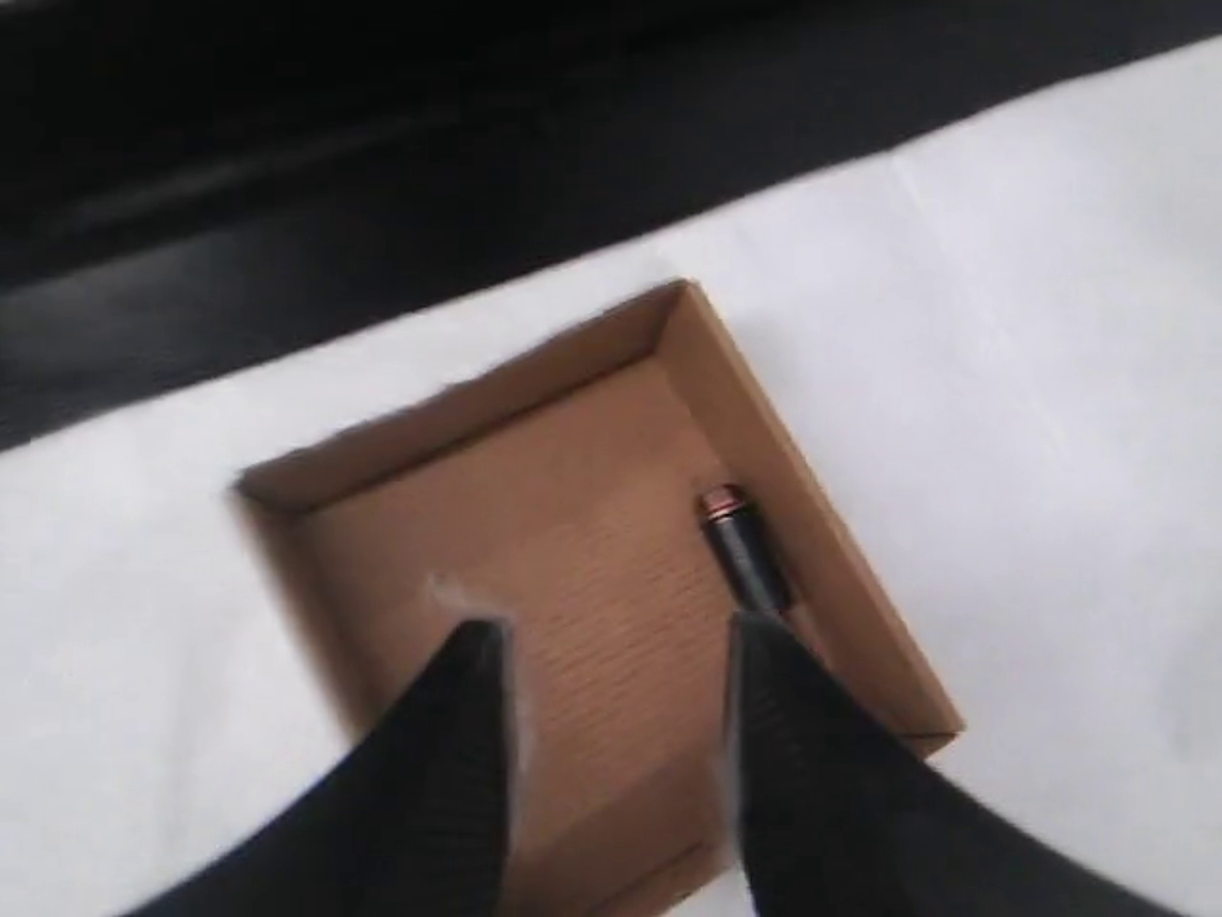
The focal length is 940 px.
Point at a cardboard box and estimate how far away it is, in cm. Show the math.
Position in the image: (527, 495)
Endpoints: (458, 386), (724, 835)
Span in pixels = √((724 - 458)² + (835 - 386)²) = 522 px
True span ≈ 16.4 cm
Depth = focal length × true span / span in pixels = 940 × 16.4 / 522 = 29.5 cm
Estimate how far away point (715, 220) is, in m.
0.360
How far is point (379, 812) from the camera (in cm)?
7.4
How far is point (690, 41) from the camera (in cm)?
38.1
